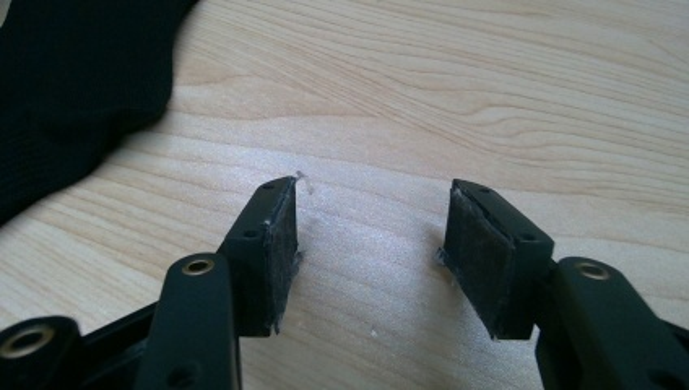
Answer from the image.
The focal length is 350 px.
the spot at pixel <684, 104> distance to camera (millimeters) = 139
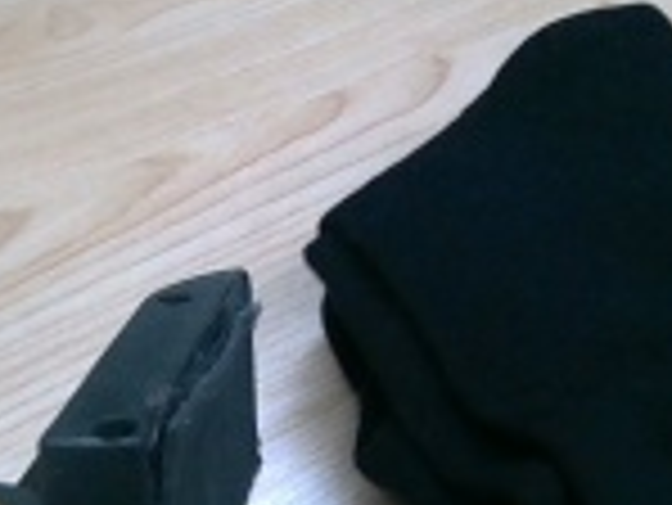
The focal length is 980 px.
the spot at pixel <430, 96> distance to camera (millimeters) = 253
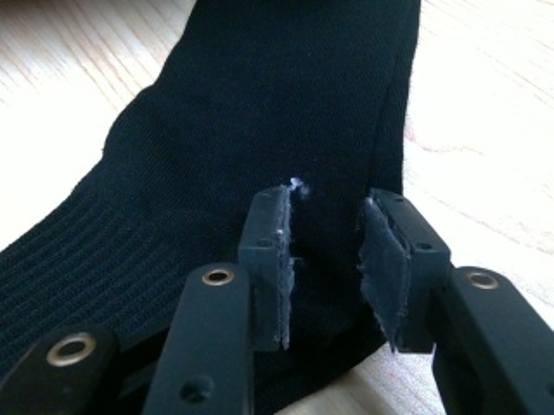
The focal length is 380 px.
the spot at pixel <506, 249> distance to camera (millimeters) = 108
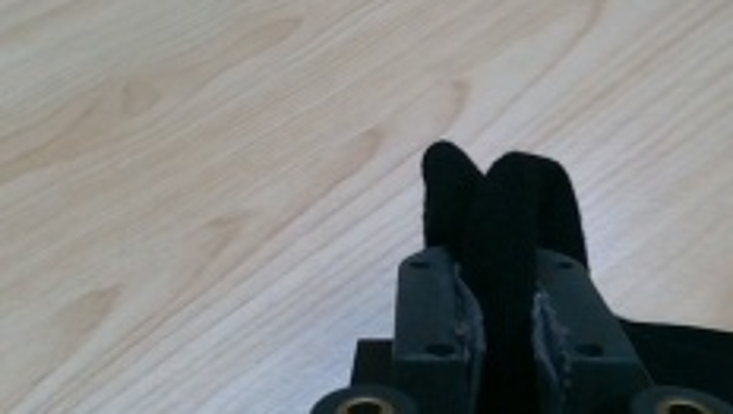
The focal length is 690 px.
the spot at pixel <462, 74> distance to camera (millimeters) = 217
